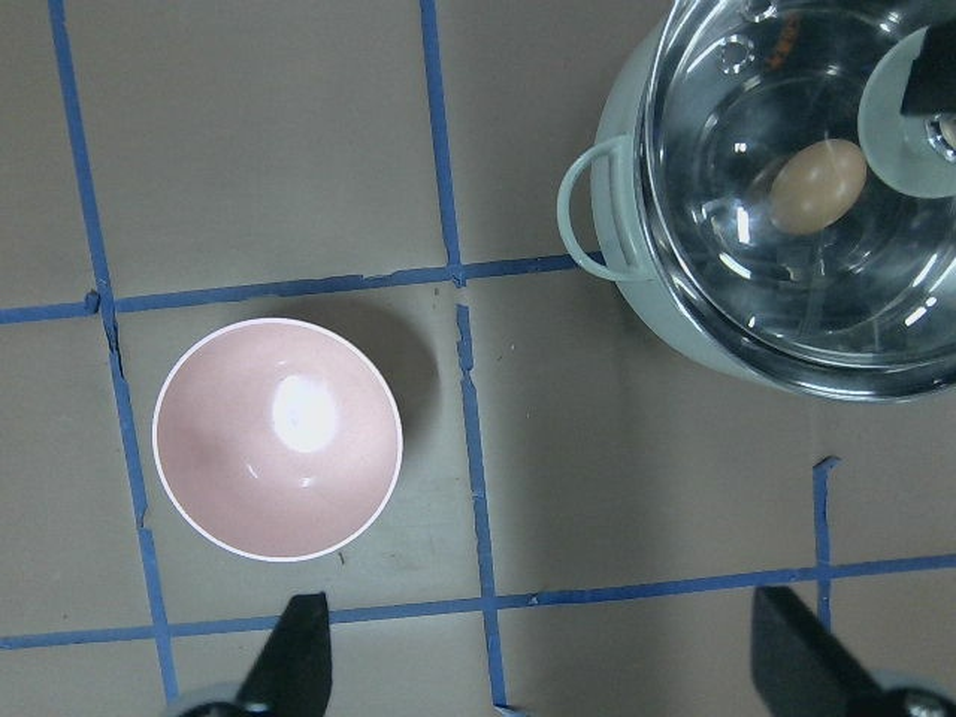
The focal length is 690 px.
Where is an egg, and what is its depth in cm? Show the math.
Pixel: (817, 185)
Endpoints: (790, 159), (845, 214)
Span in the image = √((845 − 790)² + (214 − 159)²) = 78 px
True span ≈ 4.3 cm
Distance from the camera = focal length × true span ÷ span in the image = 690 × 4.3 ÷ 78 = 38.0 cm
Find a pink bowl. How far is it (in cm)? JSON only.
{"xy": [277, 424], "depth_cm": 46.9}
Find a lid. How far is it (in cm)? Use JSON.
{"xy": [804, 254], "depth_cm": 41.4}
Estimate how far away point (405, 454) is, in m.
0.48
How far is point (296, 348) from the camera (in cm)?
45.2
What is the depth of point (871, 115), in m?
0.29
